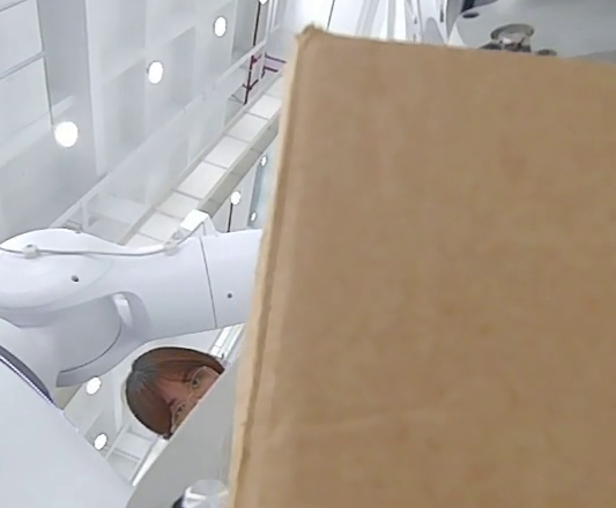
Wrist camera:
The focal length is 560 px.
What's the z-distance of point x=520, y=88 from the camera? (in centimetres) about 8.3 centimetres
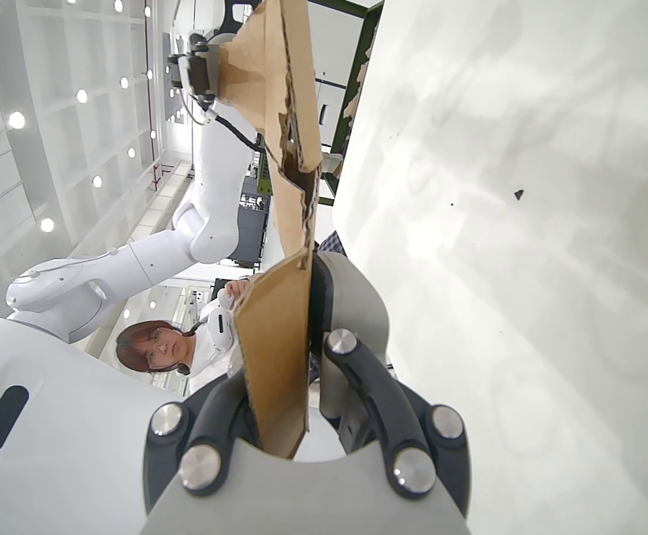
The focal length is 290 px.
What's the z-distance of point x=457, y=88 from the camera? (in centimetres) about 29.9 centimetres
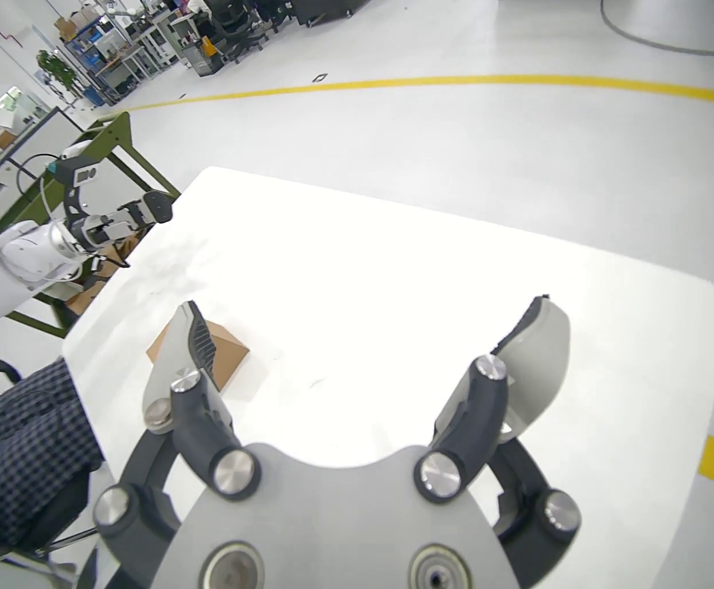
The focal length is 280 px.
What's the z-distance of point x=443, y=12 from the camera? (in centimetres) about 200.7 centimetres
